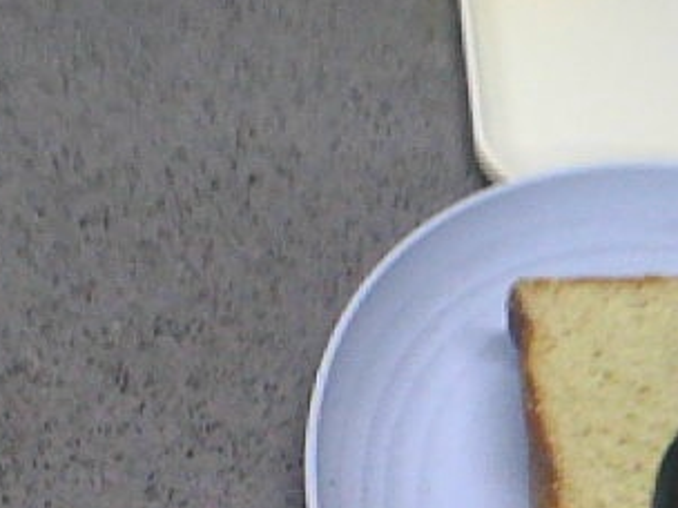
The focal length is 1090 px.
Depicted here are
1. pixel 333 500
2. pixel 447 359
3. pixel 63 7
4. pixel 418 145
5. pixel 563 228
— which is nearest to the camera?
pixel 333 500

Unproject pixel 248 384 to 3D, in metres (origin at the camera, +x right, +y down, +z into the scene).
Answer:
(-0.025, 0.037, 0.305)

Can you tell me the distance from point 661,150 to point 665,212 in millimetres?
55

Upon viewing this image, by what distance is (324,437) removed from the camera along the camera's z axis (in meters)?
0.264

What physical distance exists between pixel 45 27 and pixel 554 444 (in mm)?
245

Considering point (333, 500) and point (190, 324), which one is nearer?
point (333, 500)

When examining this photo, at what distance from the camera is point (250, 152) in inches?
14.52

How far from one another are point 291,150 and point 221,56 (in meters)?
0.054

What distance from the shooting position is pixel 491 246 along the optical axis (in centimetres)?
32.2

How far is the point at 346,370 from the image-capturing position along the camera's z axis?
0.280m

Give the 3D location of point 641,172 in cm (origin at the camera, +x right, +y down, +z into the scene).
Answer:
(9.1, -2.4, 33.5)

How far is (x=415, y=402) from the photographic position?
0.976 ft

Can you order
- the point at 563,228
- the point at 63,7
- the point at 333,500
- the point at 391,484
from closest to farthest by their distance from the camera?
the point at 333,500 < the point at 391,484 < the point at 563,228 < the point at 63,7

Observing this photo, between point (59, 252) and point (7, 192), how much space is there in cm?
3.1

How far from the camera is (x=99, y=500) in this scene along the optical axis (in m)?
0.277

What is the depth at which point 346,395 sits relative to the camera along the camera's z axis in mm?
278

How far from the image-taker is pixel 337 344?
276 millimetres

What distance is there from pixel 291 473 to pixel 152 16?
0.202 m

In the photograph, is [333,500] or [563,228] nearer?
[333,500]

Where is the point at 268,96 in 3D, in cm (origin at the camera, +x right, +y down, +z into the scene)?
(-2.5, -5.5, 38.9)

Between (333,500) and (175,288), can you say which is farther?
(175,288)

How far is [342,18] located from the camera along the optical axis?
0.424 m

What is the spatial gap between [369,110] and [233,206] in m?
0.068
